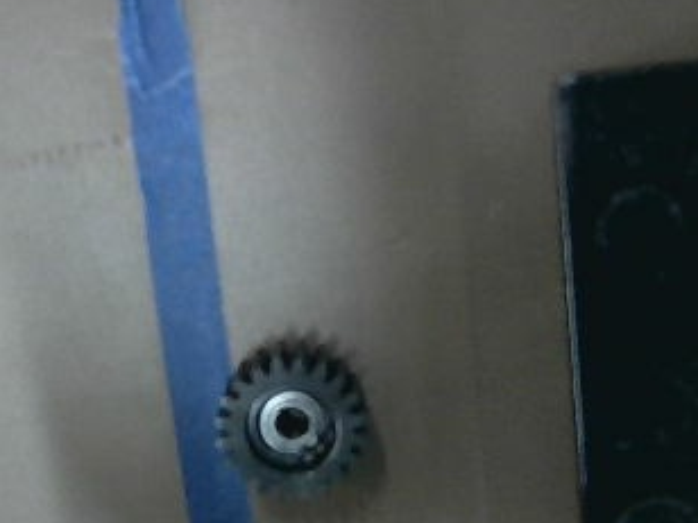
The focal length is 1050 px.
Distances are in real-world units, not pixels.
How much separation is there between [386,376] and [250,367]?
0.02 m

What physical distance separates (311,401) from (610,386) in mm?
42

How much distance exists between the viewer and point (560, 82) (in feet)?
0.48

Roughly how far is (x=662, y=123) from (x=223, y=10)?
6.2cm

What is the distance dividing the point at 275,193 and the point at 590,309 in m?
0.05

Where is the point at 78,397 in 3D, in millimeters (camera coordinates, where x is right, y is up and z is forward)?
(-41, -21, 158)

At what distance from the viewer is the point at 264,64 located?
15.1 centimetres

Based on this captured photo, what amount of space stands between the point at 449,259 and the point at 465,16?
0.03 m

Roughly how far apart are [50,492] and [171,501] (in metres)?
0.02

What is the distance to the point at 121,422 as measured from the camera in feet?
0.52

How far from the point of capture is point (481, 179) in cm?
15.3

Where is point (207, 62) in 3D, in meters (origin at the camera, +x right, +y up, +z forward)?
(-0.020, 0.028, 0.150)

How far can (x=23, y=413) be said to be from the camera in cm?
15.8

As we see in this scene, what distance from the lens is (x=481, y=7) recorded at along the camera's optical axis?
15.0cm

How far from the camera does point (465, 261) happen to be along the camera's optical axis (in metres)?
0.15

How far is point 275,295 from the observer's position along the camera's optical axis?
6.13 inches

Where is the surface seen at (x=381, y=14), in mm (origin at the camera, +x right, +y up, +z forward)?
(4, 34, 150)

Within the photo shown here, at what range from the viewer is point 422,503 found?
16.1 centimetres
